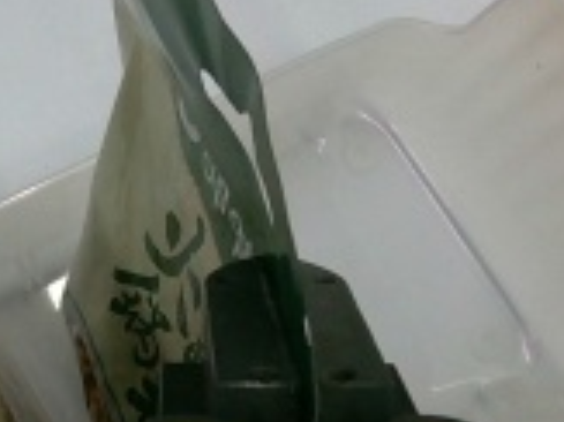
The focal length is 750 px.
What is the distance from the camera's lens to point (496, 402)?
0.285m

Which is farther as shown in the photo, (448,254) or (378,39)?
(448,254)

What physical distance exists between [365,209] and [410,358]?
2.34 inches

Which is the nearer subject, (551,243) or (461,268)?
(551,243)

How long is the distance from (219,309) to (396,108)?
22.5 centimetres

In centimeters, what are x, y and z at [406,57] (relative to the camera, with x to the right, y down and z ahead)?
(4.4, -5.5, 28.2)

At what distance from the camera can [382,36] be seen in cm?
26.7

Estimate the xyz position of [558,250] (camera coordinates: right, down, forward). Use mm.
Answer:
(98, 15, 279)

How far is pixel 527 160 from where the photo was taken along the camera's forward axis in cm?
27.4

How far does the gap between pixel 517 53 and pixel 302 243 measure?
0.097 metres

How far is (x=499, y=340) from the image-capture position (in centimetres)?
29.6

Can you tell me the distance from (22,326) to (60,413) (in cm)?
3.1

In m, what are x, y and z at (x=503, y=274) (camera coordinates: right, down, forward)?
(0.085, 0.026, 0.302)

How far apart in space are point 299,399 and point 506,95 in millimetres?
209

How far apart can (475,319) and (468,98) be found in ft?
0.276

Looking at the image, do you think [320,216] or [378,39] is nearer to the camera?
[378,39]

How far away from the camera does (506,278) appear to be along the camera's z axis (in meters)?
0.301

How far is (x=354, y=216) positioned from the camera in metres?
0.295

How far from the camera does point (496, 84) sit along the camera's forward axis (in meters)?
0.269

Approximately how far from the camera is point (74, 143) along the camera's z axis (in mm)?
269

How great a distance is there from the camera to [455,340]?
0.954ft
